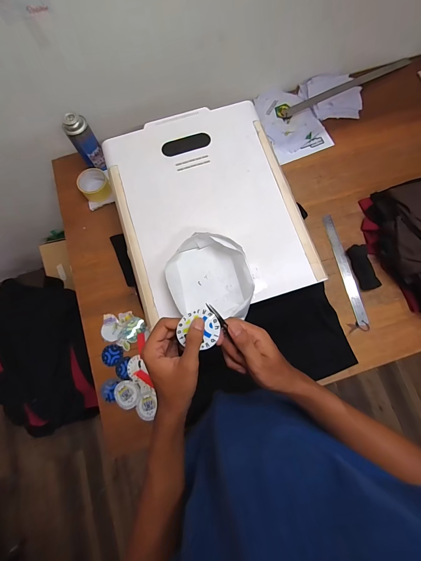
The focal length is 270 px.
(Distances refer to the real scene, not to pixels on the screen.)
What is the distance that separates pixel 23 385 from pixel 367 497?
35.03 inches

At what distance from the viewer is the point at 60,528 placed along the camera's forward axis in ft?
4.349

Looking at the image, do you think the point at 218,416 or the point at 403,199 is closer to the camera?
the point at 218,416

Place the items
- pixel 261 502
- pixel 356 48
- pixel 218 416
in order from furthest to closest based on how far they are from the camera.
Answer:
1. pixel 356 48
2. pixel 218 416
3. pixel 261 502

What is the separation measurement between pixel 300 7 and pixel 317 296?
0.946m

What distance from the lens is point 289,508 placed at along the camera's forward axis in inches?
10.69

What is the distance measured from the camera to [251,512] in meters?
0.277

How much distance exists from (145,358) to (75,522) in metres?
1.559

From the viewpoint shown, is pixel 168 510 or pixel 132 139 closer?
pixel 168 510

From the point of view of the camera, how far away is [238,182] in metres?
0.636

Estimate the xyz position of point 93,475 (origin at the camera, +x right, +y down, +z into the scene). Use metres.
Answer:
(-0.588, 0.982, 1.367)

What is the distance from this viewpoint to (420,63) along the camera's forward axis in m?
0.928

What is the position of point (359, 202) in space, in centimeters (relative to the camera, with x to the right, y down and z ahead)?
(44.1, -22.9, 80.1)

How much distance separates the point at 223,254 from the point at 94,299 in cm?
39.1

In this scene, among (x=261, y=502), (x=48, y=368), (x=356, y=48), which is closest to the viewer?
(x=261, y=502)

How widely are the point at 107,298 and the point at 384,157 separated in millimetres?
954

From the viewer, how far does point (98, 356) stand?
2.315 feet

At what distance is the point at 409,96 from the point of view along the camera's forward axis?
2.879ft

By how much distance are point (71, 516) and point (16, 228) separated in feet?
5.198

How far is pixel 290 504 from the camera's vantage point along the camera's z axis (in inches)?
10.85

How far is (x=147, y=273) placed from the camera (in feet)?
1.954

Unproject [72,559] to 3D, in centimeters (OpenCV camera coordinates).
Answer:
(-66.5, 134.5, 130.8)

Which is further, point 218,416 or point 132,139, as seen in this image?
point 132,139
